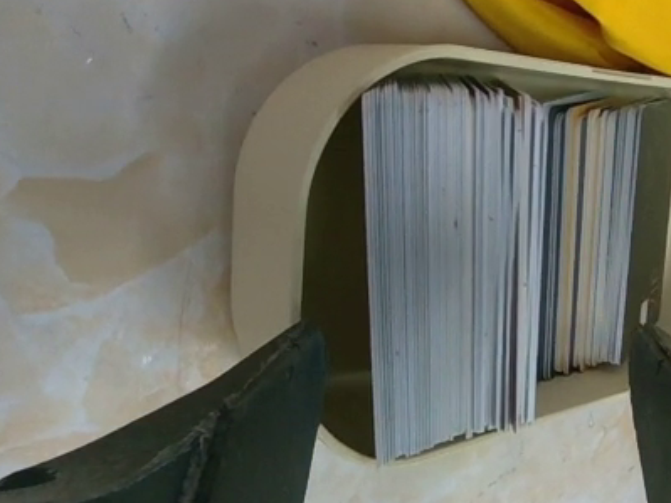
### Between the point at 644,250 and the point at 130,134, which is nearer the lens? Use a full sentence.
Out of the point at 130,134 and the point at 644,250, closest to the camera is the point at 130,134.

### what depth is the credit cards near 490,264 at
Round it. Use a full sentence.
Relative to the camera, the credit cards near 490,264 sit at a depth of 18cm.

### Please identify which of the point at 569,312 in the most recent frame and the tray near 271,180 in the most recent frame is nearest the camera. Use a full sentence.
Of the point at 569,312 in the most recent frame and the tray near 271,180 in the most recent frame, the lower depth value goes to the tray near 271,180 in the most recent frame.

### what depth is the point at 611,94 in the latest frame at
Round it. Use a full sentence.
The range from the camera to the point at 611,94 in the latest frame is 20cm.

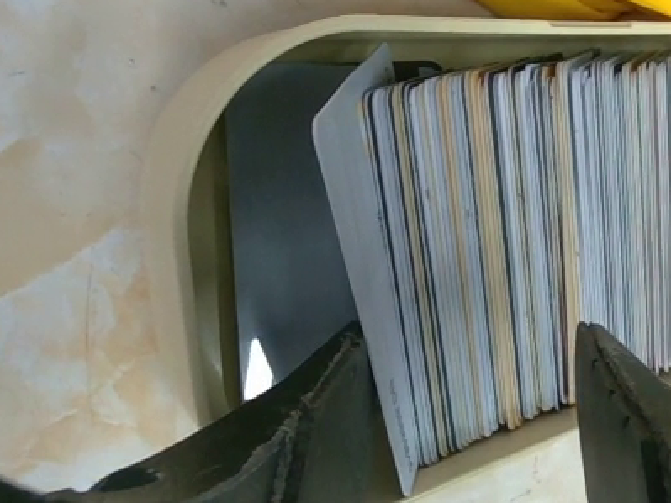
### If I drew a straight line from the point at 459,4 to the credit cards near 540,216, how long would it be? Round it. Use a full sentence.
The actual distance between the point at 459,4 and the credit cards near 540,216 is close to 6cm.

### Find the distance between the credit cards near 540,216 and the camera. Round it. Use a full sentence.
The camera's distance to the credit cards near 540,216 comes out to 16cm.

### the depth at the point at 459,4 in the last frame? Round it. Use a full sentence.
The camera depth at the point at 459,4 in the last frame is 19cm.

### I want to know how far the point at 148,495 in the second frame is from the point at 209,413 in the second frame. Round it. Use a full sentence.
The point at 209,413 in the second frame lies at a distance from the point at 148,495 in the second frame of about 8cm.

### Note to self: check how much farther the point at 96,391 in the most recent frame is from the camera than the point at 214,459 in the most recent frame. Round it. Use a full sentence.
Relative to the point at 214,459 in the most recent frame, the point at 96,391 in the most recent frame is further back by 9cm.

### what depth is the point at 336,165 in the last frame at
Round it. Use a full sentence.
The point at 336,165 in the last frame is at a depth of 14cm.

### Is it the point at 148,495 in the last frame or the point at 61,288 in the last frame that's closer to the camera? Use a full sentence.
Of the point at 148,495 in the last frame and the point at 61,288 in the last frame, the camera is closer to the point at 148,495 in the last frame.

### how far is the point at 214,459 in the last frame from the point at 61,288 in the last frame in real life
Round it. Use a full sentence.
A string stretched from the point at 61,288 in the last frame to the point at 214,459 in the last frame would measure 9cm.

